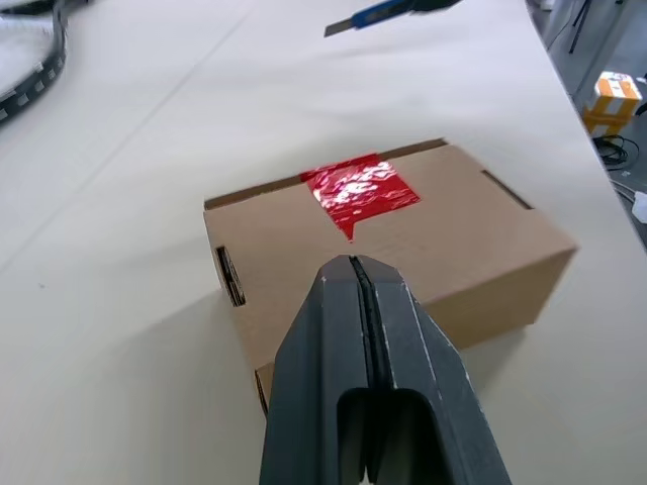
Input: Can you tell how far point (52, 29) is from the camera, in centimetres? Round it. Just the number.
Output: 49
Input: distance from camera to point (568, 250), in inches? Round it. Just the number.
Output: 6
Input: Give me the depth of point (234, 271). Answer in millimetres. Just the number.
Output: 144
